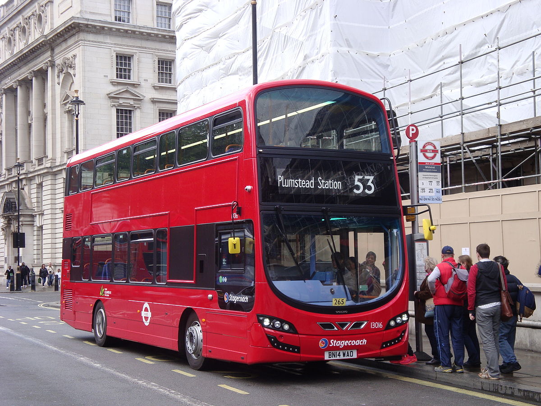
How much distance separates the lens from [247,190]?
32.5ft

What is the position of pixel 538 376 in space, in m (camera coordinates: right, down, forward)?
(3.53, 2.29, 9.54)

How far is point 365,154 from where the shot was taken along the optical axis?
34.3 feet

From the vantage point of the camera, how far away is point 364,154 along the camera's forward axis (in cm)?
1045

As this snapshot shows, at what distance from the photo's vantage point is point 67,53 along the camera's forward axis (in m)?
53.7

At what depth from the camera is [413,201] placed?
11.6 meters

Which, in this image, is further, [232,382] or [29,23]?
[29,23]

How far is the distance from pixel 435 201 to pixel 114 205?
6597mm

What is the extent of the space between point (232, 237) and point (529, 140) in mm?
7594

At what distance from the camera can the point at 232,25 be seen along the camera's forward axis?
87.6 feet

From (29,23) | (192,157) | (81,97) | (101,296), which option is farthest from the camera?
(29,23)

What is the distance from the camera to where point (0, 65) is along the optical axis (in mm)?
64938

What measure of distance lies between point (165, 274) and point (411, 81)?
8.90 metres

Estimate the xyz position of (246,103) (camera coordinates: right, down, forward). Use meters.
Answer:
(-0.34, -1.40, 10.20)

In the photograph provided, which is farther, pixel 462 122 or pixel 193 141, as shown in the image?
pixel 462 122

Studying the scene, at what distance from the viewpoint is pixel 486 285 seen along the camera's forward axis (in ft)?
30.6

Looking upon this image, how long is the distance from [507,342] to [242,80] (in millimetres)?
17661

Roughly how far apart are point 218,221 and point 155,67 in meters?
44.9

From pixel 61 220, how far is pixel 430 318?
155 feet

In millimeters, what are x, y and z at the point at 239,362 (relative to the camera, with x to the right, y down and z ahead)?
(-437, 2218, 10109)

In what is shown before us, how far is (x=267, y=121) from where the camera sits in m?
10.1

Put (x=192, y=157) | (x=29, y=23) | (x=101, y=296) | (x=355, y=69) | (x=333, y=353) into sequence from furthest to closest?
1. (x=29, y=23)
2. (x=355, y=69)
3. (x=101, y=296)
4. (x=192, y=157)
5. (x=333, y=353)

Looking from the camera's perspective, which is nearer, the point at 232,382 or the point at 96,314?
the point at 232,382
